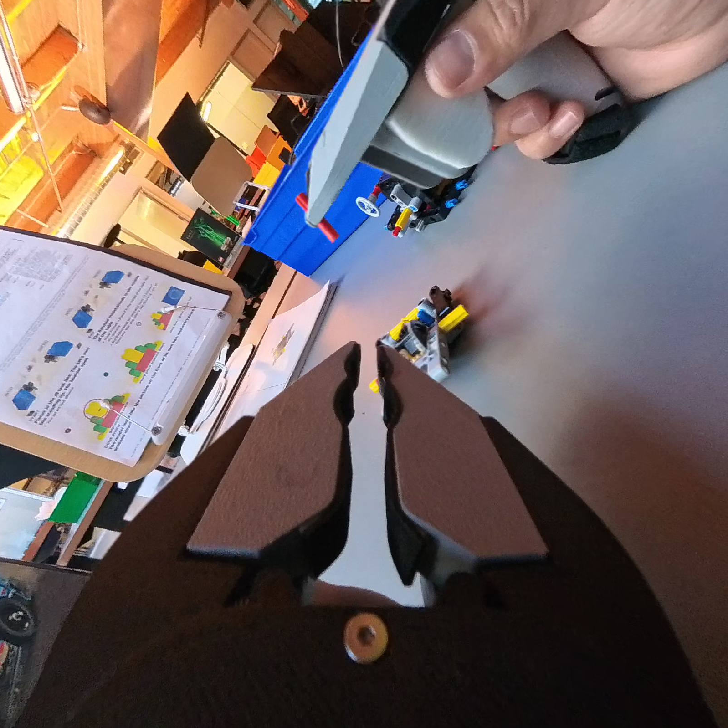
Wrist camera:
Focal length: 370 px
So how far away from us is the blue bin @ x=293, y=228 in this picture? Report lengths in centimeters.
48.9 cm
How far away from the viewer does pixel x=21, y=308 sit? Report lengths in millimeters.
562 mm
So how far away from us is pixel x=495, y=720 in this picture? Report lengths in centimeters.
4.0 cm
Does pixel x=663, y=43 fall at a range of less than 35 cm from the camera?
Yes
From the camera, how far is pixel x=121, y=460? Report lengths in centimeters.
48.1 cm
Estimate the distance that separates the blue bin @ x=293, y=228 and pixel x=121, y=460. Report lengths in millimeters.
377 mm
